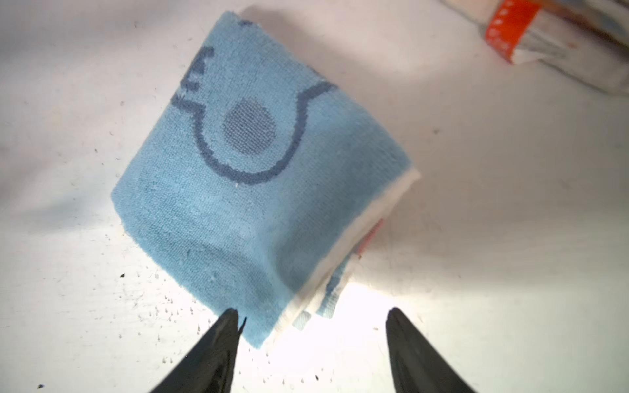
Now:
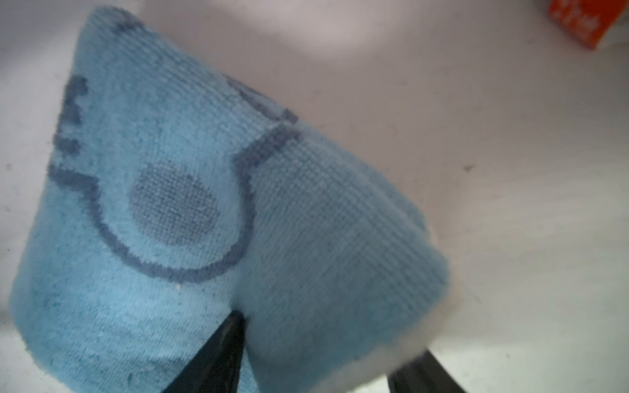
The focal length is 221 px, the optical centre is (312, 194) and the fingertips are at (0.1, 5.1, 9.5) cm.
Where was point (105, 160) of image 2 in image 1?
[213, 95]
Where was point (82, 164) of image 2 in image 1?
[198, 97]
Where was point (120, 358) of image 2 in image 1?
[183, 237]
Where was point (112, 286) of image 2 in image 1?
[191, 181]
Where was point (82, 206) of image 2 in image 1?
[190, 122]
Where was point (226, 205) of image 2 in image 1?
[282, 129]
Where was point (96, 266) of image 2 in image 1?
[185, 164]
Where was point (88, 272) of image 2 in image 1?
[179, 168]
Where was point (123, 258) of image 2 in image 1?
[206, 159]
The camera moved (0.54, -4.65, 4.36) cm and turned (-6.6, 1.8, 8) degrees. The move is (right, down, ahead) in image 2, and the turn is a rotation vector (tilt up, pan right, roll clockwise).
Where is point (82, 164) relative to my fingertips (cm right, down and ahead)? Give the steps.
Same point in image 1: (198, 97)
Lens distortion: small
Corrected for the turn = (198, 97) rotated by (6.6, -1.8, -8) degrees = (167, 82)
Parallax in x = 167 − 82 = 85 px
Pixels from centre = 167 − 312 = -145 px
Depth = (focal length × move right − pixels from centre × move ahead) / parallax = (221 × 0.54 − (-145) × 4.36) / 85 = (119.34 − (-632.2)) / 85 = 751.54 / 85 = 8.8 cm
Right of the camera = (x − centre x) × depth / focal length = (82 − 312) × 8.8 / 221 = -9.2 cm
Down from the camera = (y − centre y) × depth / focal length = (164 − 194) × 8.8 / 221 = -1.2 cm
From the fingertips = (right, down, depth) − fingertips = (-9.2, -1.2, 8.8) − (0.1, 5.1, 9.5) = (-9.3, -6.3, -0.7) cm
Would the fingertips close on that exact spot? no
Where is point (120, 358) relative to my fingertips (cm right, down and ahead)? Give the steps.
Same point in image 1: (183, 237)
Lens distortion: small
Corrected for the turn = (183, 237) rotated by (6.6, -1.8, -8) degrees = (182, 230)
Parallax in y = 230 − 358 = -128 px
Pixels from centre = 230 − 194 = 36 px
Depth = (focal length × move down − pixels from centre × move ahead) / parallax = (221 × (-4.65) − 36 × 4.36) / (-128) = (-1027.65 − 156.96) / (-128) = -1184.61 / (-128) = 9.3 cm
Right of the camera ≈ -8.1 cm
Down from the camera ≈ 6.5 cm
From the fingertips = (right, down, depth) − fingertips = (-8.1, 6.5, 9.3) − (0.1, 5.1, 9.5) = (-8.2, 1.4, -0.2) cm
Would the fingertips close on that exact spot? no
